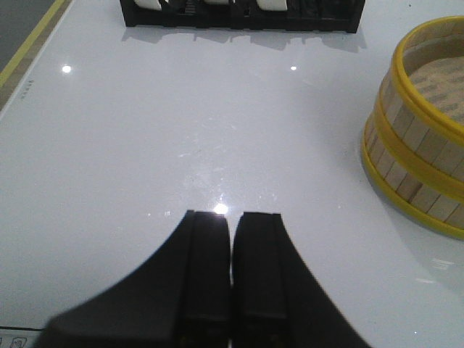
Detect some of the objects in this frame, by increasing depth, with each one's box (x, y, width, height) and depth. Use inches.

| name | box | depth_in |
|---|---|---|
| round bamboo steamer basket | [361, 16, 103, 223] | 13.5 |
| black plastic rack | [120, 0, 245, 33] | 23.7 |

